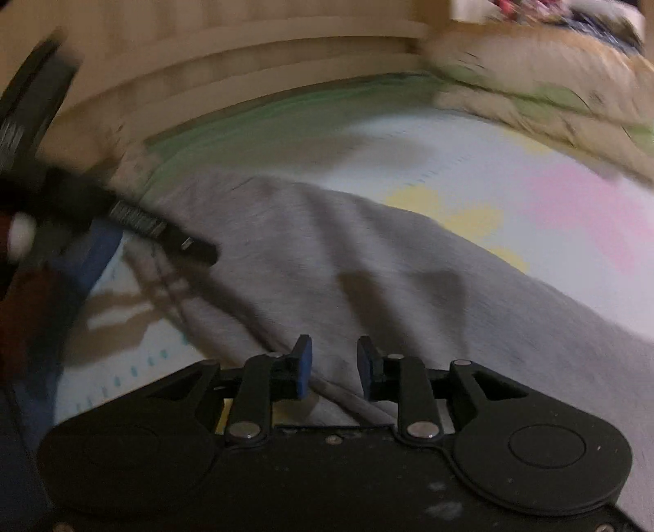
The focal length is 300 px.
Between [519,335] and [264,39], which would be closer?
[519,335]

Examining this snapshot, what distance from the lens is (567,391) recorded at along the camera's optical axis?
166 millimetres

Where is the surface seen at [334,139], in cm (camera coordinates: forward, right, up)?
(52.6, -0.1, 24.1)

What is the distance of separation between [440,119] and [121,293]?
2.208 ft

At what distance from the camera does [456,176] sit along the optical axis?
15.45 inches

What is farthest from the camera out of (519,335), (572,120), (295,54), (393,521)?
(295,54)

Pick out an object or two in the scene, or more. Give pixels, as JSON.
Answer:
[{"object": "pants", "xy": [368, 266]}]

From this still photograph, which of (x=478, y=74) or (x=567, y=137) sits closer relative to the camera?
(x=567, y=137)

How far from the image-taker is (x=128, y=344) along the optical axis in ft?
0.76

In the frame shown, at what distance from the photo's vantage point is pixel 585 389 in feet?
0.53

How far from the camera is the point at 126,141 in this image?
48.8 cm

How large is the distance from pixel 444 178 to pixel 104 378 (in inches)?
18.17

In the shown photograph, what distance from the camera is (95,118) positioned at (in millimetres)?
442

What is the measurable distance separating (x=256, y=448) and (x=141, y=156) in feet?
1.96

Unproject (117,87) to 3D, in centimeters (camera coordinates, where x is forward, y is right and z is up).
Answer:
(44.0, -46.5, 39.3)

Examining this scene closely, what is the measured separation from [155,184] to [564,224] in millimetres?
633

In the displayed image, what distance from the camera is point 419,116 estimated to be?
62.0 centimetres

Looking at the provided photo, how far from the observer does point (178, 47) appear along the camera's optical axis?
473 millimetres
